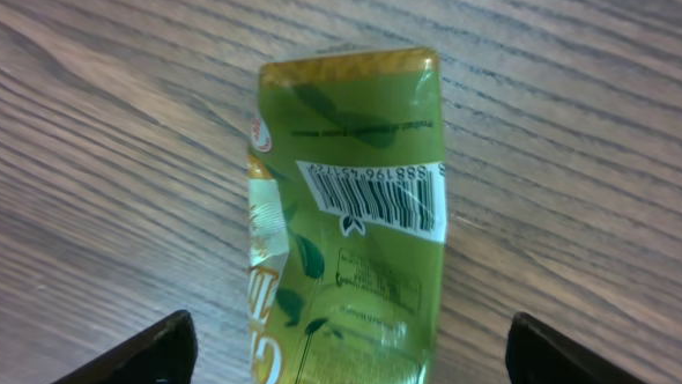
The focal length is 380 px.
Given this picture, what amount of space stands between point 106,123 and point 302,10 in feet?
0.274

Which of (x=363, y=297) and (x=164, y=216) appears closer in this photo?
(x=363, y=297)

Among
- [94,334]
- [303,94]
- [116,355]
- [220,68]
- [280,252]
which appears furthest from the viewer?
[94,334]

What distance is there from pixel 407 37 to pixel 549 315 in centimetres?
12.5

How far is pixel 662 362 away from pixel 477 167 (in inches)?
4.68

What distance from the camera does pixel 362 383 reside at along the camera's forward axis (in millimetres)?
104

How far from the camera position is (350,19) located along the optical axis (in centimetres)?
13.3

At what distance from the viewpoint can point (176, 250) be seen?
0.492ft

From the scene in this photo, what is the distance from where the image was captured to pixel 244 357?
0.519 ft

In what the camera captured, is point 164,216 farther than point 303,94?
Yes

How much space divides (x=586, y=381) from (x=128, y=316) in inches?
6.34

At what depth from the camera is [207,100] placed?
0.456 ft

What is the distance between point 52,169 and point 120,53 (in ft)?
0.172

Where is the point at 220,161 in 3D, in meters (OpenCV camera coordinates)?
(-0.046, -0.012, 0.143)

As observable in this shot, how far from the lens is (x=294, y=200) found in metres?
0.108

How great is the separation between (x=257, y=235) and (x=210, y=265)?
4.3 centimetres

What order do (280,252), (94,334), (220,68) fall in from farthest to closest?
(94,334) → (220,68) → (280,252)

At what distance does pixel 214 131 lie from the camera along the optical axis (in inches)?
5.55

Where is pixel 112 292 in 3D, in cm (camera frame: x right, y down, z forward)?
(-9.3, 4.1, 15.4)

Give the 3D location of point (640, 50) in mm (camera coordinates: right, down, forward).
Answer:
(109, -51, 133)

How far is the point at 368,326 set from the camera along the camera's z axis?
0.103 metres

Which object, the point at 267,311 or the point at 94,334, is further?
the point at 94,334

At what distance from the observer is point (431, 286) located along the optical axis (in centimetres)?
9.7
